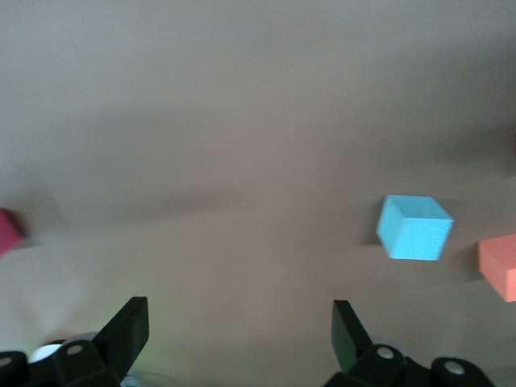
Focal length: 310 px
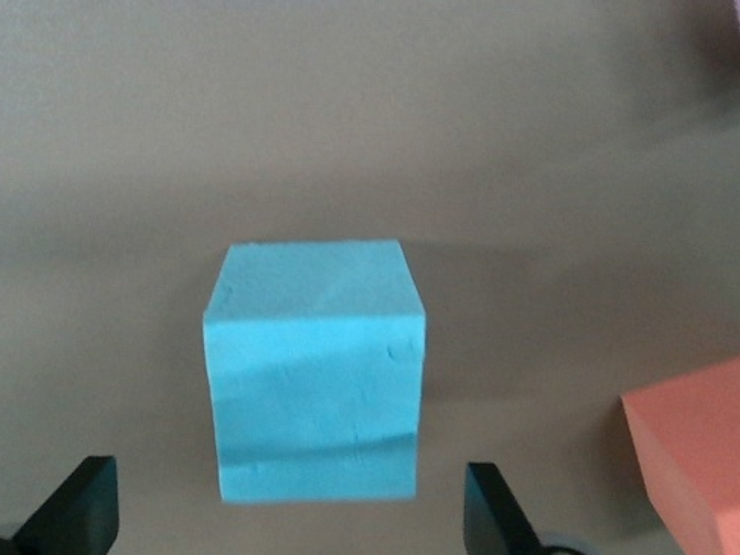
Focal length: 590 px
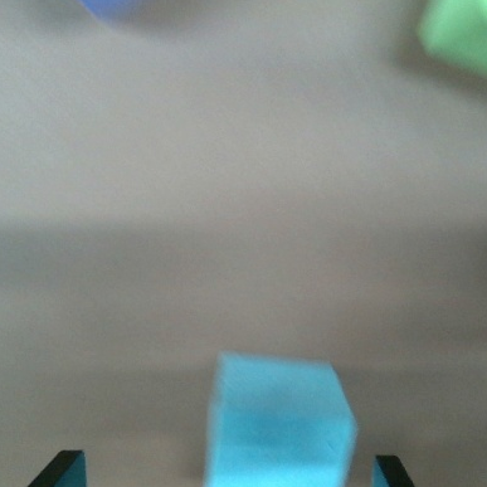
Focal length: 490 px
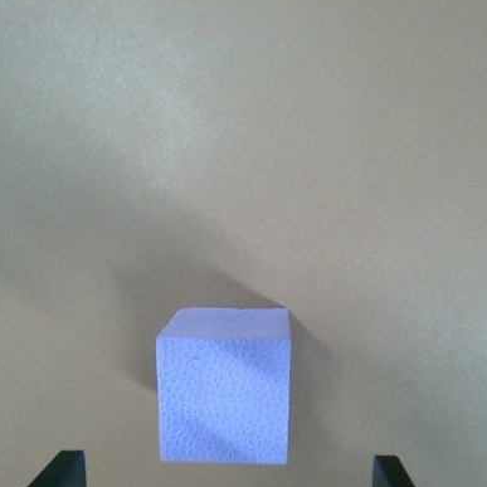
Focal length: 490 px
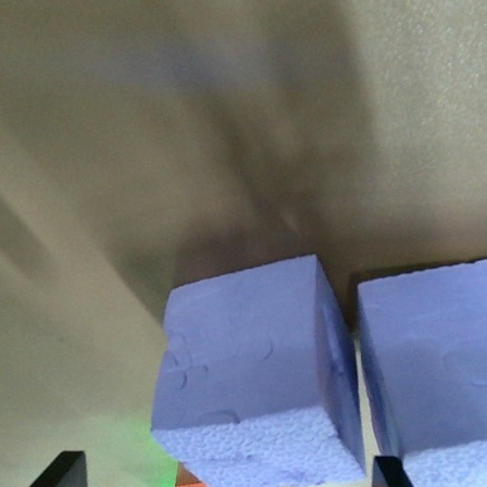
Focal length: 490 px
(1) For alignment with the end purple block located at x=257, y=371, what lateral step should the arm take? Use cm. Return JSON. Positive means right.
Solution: {"right_cm": 0.9}
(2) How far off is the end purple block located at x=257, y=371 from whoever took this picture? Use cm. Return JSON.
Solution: {"value_cm": 14.8}
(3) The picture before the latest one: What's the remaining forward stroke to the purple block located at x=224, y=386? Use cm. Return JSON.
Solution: {"value_cm": 5.4}
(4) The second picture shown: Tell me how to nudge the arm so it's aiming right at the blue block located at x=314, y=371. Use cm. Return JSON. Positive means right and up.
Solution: {"right_cm": 0.7, "up_cm": 3.6}
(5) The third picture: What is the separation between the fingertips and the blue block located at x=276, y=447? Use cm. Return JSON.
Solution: {"value_cm": 4.5}
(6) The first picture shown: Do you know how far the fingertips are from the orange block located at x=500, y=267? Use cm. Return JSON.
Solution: {"value_cm": 40.3}
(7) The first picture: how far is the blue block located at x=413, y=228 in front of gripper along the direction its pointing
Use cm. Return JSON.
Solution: {"value_cm": 20.3}
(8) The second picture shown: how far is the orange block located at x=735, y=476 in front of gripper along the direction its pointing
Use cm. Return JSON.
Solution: {"value_cm": 1.7}
